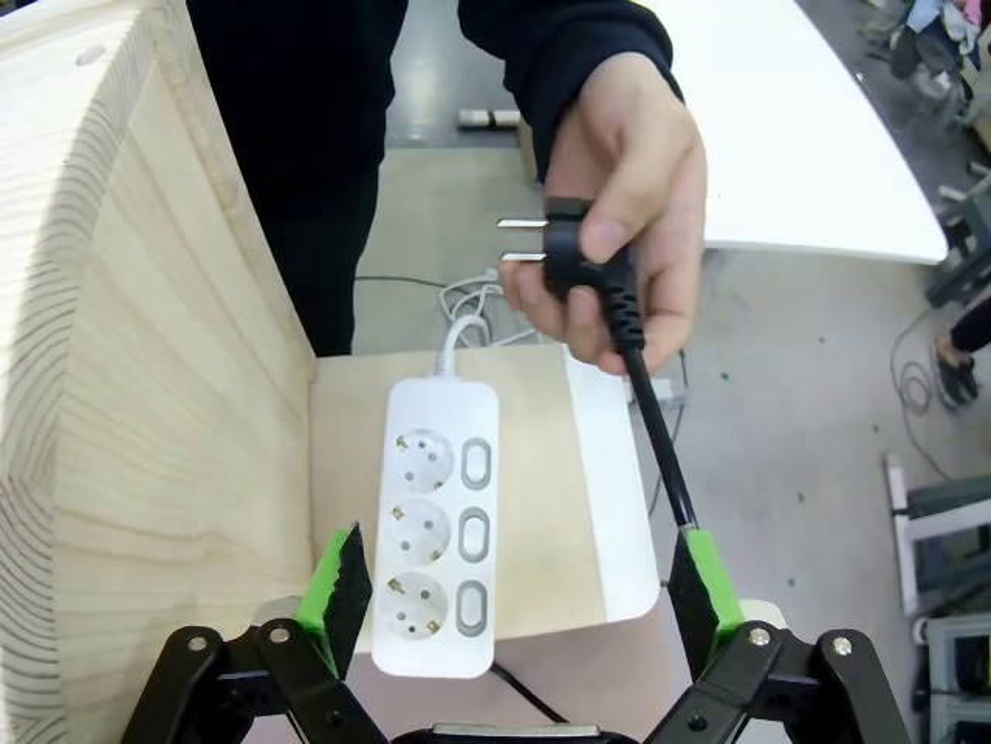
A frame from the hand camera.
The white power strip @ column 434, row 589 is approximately 6.7 cm in width.
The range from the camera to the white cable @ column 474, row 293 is 145.5 cm.
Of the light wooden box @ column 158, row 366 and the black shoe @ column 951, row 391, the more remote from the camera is the black shoe.
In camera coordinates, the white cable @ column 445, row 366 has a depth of 34.7 cm.
